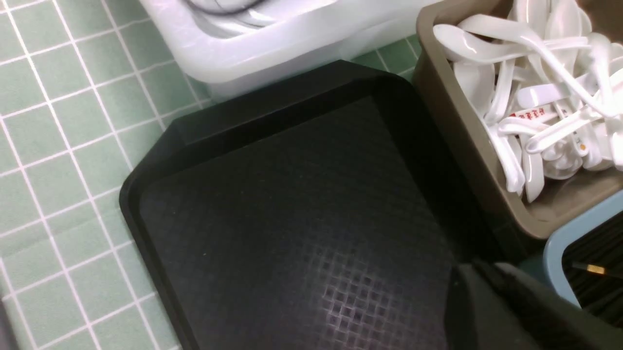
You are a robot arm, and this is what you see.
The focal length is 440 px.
Along the camera's viewing axis, the spot at pixel (345, 122) is 444 millimetres out.
The z-distance from the camera to the spot at pixel (97, 158) is 389 millimetres.
Of the spot at pixel (203, 39) and the spot at pixel (174, 215), the one in front from the camera's view is the spot at pixel (203, 39).
Relative to the camera, the spot at pixel (491, 230) sits at a depth of 449 millimetres.
From the lens, the spot at pixel (196, 295) is about 375 millimetres away.
